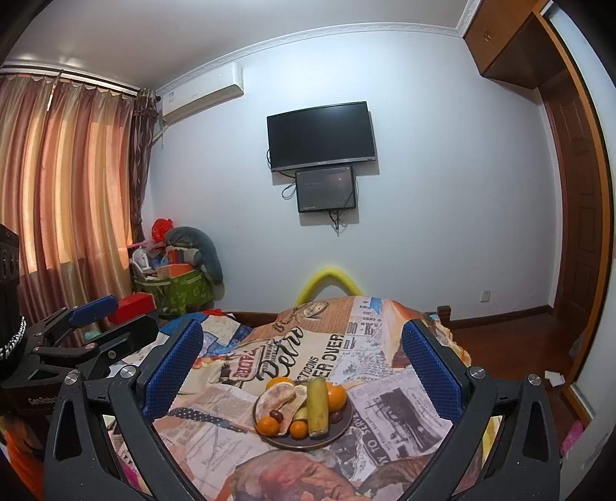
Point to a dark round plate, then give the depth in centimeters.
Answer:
[339, 432], 33.0 centimeters

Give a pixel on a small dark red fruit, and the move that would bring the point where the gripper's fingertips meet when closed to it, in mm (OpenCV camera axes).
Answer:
[275,415], offset (-46, 248, 225)

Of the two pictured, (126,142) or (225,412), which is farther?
(126,142)

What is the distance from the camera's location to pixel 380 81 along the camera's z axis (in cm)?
133.9

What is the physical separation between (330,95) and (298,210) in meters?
0.909

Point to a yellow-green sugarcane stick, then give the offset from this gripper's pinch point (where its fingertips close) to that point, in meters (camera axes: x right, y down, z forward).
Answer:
(318,405), offset (0.028, 0.218, 0.219)

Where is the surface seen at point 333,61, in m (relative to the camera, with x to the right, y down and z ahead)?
(0.252, -1.508, 1.381)

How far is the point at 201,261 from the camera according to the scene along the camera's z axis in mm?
1790

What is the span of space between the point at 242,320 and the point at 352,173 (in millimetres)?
1127

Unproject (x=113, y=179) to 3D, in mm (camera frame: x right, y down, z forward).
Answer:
(-1611, -659, 1499)

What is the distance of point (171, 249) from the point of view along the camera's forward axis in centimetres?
170.3

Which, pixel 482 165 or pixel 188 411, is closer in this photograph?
pixel 188 411

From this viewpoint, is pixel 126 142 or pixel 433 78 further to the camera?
pixel 126 142

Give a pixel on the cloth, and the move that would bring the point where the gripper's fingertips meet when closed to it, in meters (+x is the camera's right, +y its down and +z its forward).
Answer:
[389,409], offset (0.172, 0.264, 0.245)

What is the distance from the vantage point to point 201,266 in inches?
71.20

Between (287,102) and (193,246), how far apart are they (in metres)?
1.331

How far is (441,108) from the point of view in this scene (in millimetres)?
1268

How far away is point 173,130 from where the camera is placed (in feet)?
6.004

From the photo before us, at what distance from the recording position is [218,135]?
172.4 cm

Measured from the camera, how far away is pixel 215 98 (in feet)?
5.266

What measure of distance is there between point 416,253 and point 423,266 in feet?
0.356
